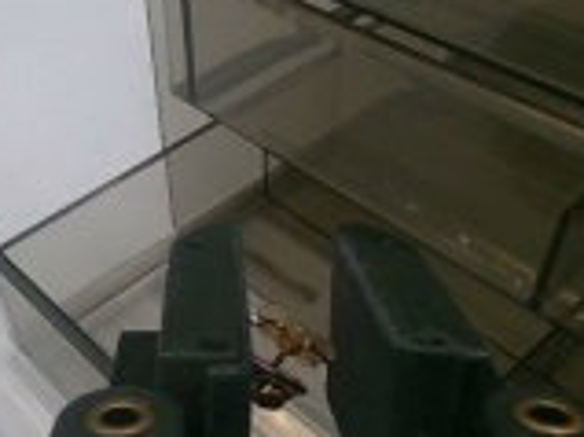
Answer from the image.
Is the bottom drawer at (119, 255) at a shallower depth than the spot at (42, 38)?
Yes.

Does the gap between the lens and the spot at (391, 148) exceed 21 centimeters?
No.

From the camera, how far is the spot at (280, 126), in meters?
0.135 meters.

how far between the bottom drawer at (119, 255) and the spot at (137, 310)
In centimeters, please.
1.3 centimeters.

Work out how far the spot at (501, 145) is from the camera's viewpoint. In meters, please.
0.106 meters.

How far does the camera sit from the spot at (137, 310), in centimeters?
16.2 centimeters.

